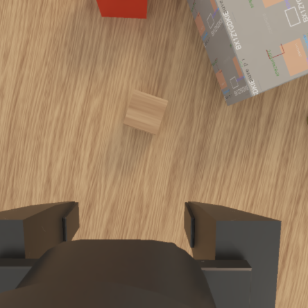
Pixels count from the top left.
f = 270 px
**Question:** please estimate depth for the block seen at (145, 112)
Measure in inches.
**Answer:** 9.4 inches.

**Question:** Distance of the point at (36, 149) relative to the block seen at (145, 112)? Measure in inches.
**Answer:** 4.8 inches.

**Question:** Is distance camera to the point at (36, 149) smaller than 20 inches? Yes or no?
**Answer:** Yes.

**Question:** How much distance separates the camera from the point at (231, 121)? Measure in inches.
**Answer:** 10.9 inches.

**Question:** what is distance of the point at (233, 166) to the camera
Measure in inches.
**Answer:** 11.0 inches.

